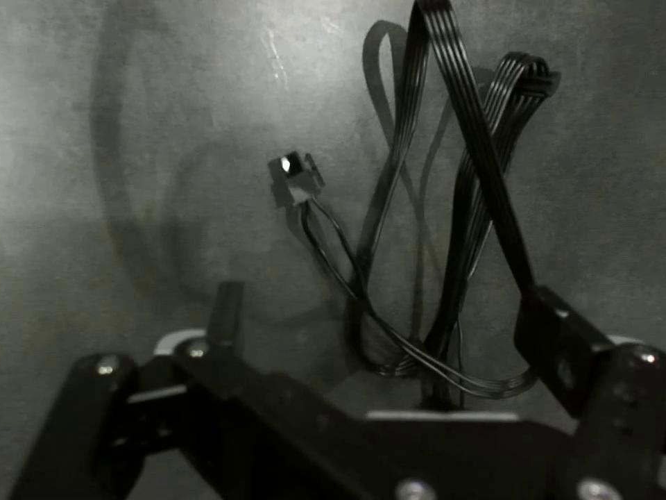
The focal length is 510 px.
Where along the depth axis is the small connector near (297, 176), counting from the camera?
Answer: 220 mm
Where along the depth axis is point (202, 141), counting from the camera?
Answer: 208 mm
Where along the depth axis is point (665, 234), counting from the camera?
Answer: 294 mm
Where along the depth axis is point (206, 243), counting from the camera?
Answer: 217 mm
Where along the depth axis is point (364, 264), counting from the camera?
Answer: 242 mm
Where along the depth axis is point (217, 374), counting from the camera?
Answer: 104 mm
